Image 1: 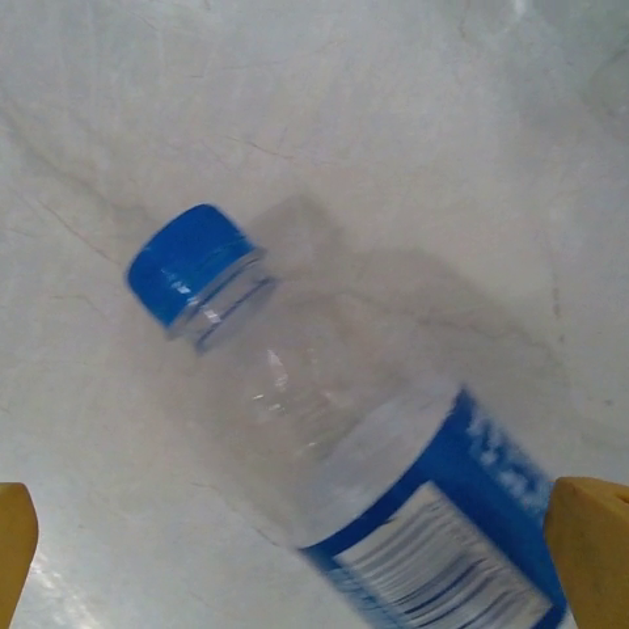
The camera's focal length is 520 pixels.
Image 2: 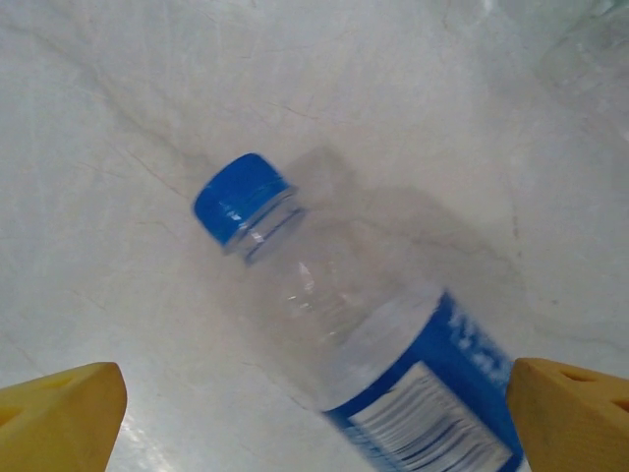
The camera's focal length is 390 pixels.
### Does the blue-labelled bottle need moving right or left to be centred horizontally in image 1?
left

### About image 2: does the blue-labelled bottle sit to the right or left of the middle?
right

